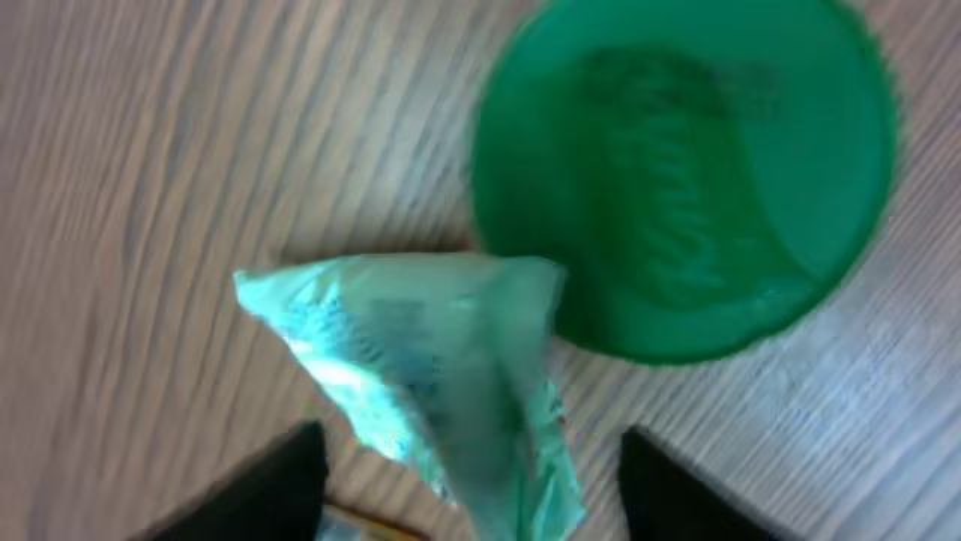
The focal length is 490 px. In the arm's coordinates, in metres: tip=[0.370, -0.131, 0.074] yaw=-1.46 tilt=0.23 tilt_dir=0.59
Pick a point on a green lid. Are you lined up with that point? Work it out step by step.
Green lid: at (683, 179)
Where the gripper would land: (500, 317)
Offset right in the picture ≈ 0.057 m
Offset up in the picture ≈ 0.048 m
Picture right, in the arm's axes = (cos(yaw), sin(yaw)) = (cos(-1.46), sin(-1.46)) = (0.111, -0.994)
Picture up, in the arm's axes = (-sin(yaw), cos(yaw)) = (0.994, 0.111)
Move = offset right × picture right + offset up × picture up = 0.057 × (0.111, -0.994) + 0.048 × (0.994, 0.111) = (0.054, -0.051) m
Goal = tip + move = (0.370, -0.131) + (0.054, -0.051) = (0.424, -0.182) m
Distance to move = √(0.054² + (-0.051)²) = 0.074 m
Lined up (within 0.02 m)? 0.074 ≥ 0.02, so no
